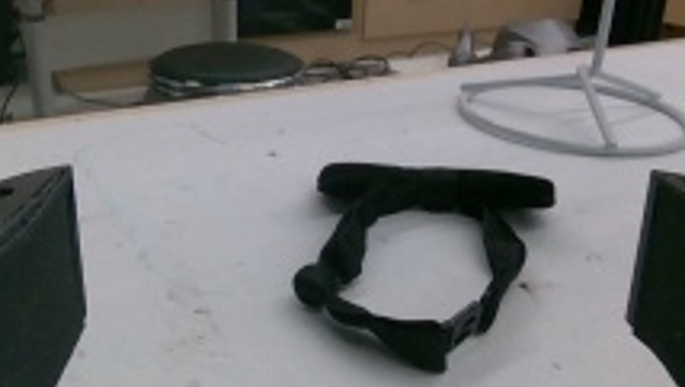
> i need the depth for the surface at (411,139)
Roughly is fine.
39 cm
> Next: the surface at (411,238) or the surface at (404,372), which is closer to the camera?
the surface at (404,372)
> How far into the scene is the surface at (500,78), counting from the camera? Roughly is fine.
52 cm
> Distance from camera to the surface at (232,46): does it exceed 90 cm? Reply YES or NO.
YES
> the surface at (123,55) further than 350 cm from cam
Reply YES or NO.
NO
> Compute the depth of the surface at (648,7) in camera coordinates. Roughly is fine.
223 cm
